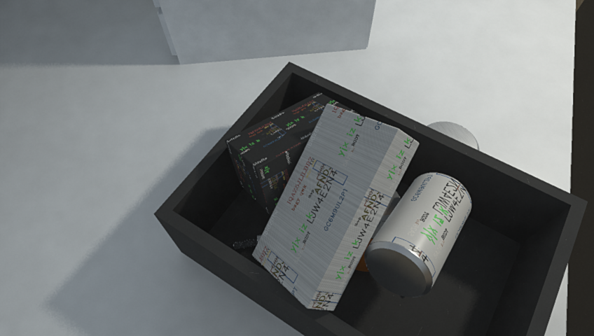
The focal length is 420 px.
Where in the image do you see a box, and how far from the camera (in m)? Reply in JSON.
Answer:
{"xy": [333, 205], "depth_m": 0.378}

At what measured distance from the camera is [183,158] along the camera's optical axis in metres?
0.619

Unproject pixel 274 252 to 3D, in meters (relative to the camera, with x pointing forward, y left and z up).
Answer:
(0.412, 0.022, -0.083)

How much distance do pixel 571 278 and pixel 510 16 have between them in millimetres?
748

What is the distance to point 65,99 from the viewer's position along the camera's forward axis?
677mm

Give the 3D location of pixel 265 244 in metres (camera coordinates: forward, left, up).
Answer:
(0.424, 0.032, -0.077)

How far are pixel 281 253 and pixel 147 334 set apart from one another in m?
0.217

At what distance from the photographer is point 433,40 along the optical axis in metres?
0.741

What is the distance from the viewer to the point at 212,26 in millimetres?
653

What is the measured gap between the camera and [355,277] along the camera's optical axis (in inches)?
20.64

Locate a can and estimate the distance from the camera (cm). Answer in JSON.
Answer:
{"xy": [419, 235], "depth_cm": 37.3}

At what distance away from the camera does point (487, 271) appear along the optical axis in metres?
0.527

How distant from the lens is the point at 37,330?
0.498 metres

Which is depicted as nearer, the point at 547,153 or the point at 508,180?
the point at 508,180

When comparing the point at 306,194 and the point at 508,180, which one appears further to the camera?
the point at 508,180

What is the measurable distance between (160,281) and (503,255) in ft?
1.431

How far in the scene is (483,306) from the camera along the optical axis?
1.658 feet

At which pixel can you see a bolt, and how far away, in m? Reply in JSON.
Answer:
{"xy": [246, 243], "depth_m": 0.537}

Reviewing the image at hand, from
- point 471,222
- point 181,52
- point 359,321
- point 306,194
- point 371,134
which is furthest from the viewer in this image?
point 181,52

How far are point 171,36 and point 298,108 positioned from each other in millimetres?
304
